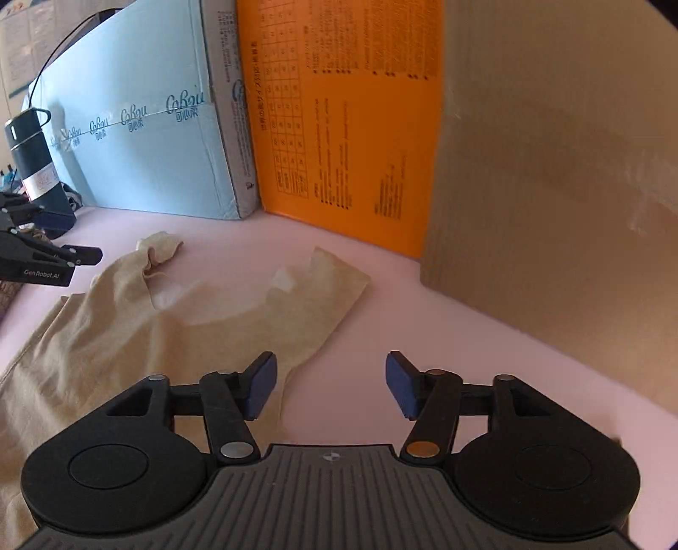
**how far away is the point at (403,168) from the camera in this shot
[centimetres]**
23.0 cm

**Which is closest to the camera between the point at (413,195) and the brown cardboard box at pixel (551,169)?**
the brown cardboard box at pixel (551,169)

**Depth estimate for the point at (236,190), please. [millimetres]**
320 mm

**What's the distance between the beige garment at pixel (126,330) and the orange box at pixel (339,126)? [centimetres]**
24.4 cm

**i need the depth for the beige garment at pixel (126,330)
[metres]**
0.220 m

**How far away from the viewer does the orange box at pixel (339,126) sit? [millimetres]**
239 mm

